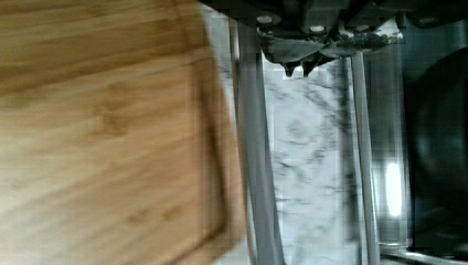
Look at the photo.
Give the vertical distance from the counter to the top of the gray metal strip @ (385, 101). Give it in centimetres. 4.4
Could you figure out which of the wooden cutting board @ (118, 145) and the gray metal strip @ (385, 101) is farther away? gray metal strip
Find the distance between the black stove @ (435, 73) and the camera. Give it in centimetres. 31.5
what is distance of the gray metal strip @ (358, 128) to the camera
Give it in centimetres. 32.5
